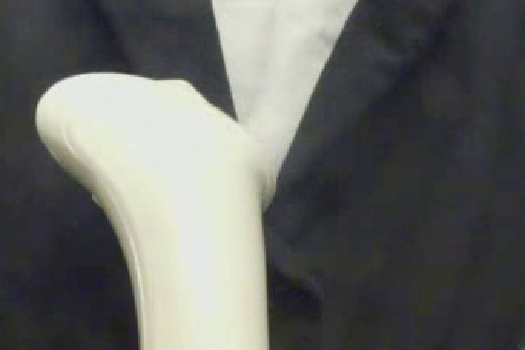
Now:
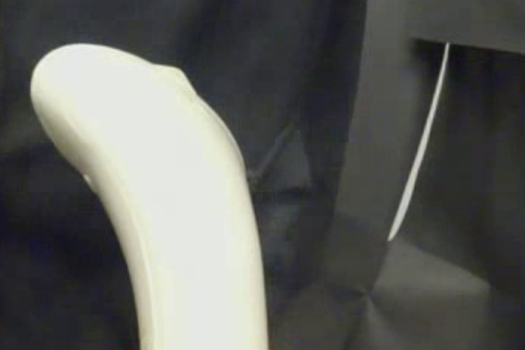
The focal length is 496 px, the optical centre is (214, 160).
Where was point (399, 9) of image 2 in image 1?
hidden
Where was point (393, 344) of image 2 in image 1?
out of view
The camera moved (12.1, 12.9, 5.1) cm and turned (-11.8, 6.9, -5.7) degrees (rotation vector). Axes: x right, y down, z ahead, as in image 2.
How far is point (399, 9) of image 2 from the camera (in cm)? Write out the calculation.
Same point in image 1: hidden, so can't triangulate
Depth ≈ 76.0 cm
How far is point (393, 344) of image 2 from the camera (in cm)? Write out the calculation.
Same point in image 1: out of view, so can't triangulate
Depth ≈ 75.6 cm
